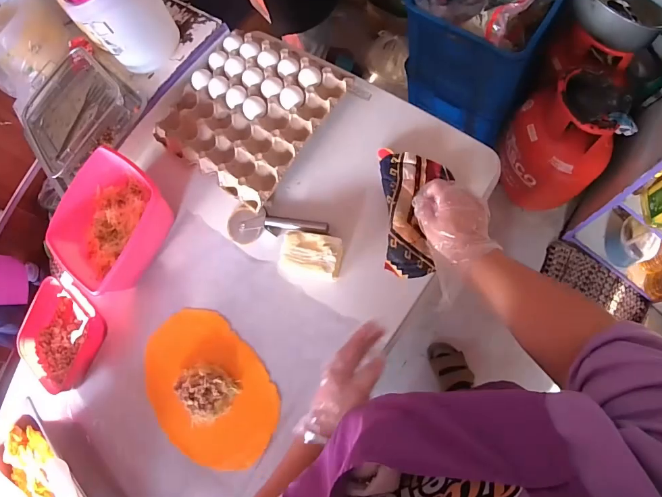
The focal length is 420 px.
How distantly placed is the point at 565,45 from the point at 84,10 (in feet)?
4.091

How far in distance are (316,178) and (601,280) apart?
1.132m

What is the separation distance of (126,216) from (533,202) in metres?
1.127

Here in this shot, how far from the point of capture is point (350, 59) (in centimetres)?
151.8

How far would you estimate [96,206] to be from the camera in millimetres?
683

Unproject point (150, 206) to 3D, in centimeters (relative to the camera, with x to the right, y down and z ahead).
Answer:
(-28.6, -6.0, 60.7)

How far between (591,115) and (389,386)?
0.964 meters

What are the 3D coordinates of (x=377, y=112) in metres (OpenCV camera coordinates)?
(0.077, -0.234, 0.686)

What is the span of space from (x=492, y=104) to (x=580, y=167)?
0.308m

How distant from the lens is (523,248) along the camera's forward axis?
49.34 inches

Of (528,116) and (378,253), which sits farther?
(528,116)

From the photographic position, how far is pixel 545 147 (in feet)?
3.158

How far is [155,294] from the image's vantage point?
0.696m

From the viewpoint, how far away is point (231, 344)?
640 mm

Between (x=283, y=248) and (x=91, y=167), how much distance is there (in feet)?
1.245

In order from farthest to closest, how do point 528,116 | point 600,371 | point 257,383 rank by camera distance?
point 528,116, point 257,383, point 600,371

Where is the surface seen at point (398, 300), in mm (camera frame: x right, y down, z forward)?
(102, 80, 624)

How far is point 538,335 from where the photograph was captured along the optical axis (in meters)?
0.386

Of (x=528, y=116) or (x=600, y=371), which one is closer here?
(x=600, y=371)

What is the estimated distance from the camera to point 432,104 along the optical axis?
4.115 feet

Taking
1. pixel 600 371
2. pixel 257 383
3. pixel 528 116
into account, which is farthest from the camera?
pixel 528 116

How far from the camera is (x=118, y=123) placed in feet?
2.338
